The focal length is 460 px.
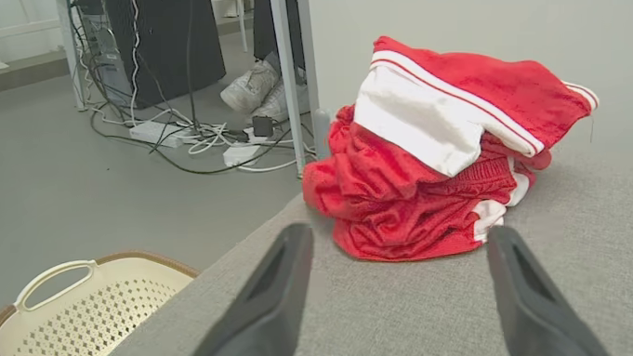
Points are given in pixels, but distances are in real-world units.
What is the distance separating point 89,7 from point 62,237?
92.3 centimetres

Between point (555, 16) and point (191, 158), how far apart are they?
1.026m

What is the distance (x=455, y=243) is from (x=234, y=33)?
2.317 metres

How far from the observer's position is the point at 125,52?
1.700m

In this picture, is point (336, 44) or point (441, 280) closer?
point (441, 280)

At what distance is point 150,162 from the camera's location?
1390 millimetres

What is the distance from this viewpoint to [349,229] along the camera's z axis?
1.081 feet

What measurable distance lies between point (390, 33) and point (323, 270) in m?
0.656

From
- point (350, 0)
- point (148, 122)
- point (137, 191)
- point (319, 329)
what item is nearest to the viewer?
point (319, 329)

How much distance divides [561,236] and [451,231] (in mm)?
81

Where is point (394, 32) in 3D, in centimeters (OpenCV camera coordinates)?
(14.8, -27.6, 86.1)

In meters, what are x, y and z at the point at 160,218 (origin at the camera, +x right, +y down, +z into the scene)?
(-0.341, 0.094, 1.095)

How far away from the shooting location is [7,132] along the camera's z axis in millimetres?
1780

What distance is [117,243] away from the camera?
103.8cm

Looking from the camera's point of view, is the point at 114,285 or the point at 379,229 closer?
the point at 379,229

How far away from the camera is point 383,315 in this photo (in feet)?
0.893

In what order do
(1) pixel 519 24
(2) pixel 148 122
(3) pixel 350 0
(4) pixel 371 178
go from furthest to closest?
1. (2) pixel 148 122
2. (3) pixel 350 0
3. (1) pixel 519 24
4. (4) pixel 371 178

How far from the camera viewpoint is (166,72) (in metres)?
1.791

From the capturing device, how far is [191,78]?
1.849 m

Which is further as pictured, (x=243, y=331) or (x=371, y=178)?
(x=371, y=178)

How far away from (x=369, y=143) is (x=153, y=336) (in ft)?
0.611

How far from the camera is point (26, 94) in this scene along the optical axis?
7.176 ft

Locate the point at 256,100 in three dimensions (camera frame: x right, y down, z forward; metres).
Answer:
(-0.172, -0.228, 1.428)
